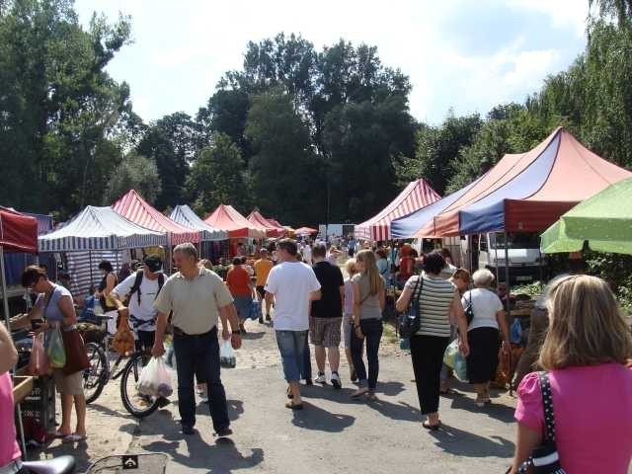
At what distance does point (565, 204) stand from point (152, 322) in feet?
17.4

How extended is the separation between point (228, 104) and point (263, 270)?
5989cm

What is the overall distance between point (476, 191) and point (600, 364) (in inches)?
357

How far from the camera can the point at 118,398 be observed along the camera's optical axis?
8.34 metres

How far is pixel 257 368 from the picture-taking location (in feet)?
33.2

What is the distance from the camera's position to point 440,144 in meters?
34.7

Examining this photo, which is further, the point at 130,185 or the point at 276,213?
the point at 276,213

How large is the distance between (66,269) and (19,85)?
19007mm

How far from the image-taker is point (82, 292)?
19875mm

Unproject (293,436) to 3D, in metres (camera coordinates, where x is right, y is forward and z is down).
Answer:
(-0.21, 6.43, 1.92)

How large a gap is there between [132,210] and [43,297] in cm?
1273

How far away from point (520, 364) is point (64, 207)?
41690 mm

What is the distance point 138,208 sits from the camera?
1889cm

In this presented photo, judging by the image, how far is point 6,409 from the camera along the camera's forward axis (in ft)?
9.50

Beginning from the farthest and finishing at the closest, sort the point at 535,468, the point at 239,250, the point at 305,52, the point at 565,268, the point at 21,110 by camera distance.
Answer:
the point at 305,52
the point at 21,110
the point at 239,250
the point at 565,268
the point at 535,468

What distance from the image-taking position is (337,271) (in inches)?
335

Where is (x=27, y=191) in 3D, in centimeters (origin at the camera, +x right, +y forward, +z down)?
(-1565, 3625, -249)

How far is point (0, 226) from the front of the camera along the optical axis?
19.8ft

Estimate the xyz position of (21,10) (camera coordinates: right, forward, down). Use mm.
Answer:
(-16454, 37344, -12651)

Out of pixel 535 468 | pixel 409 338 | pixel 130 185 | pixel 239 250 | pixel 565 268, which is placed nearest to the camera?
pixel 535 468

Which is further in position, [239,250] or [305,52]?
[305,52]

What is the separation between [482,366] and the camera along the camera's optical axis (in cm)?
735
